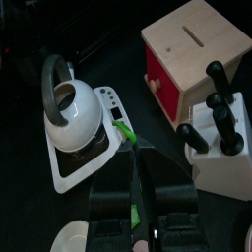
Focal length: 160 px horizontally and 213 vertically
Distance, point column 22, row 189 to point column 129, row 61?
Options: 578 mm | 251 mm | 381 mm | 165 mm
381 mm
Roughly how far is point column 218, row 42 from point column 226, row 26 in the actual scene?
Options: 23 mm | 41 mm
41 mm
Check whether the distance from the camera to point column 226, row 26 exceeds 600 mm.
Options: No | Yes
No
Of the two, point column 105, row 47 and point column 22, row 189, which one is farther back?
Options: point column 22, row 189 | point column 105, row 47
point column 105, row 47
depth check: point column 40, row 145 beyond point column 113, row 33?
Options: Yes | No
No
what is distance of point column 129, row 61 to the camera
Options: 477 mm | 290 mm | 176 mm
477 mm
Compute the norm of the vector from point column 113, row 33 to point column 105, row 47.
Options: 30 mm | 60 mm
60 mm
